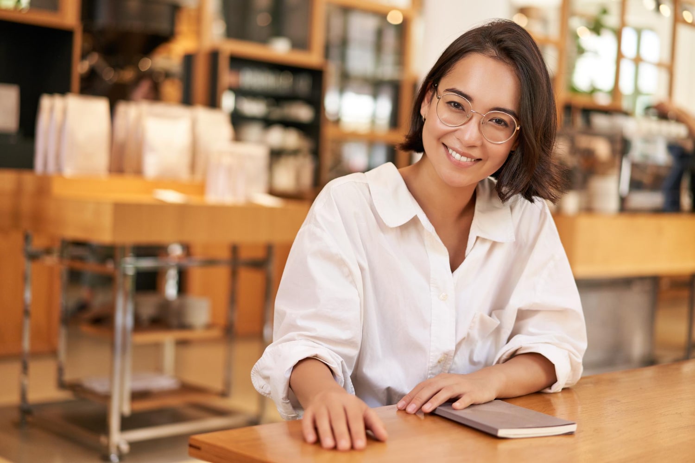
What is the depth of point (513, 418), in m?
1.109
